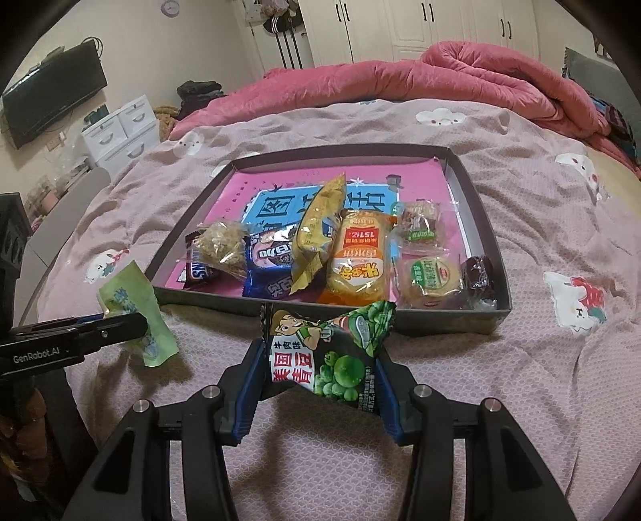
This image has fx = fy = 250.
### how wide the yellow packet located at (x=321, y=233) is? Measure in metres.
0.025 metres

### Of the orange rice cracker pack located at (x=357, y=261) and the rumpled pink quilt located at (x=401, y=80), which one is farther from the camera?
the rumpled pink quilt

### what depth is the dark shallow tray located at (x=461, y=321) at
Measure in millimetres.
126 millimetres

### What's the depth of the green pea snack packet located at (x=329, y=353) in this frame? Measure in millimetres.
98 millimetres

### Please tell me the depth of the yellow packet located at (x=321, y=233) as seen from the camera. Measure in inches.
6.2 inches

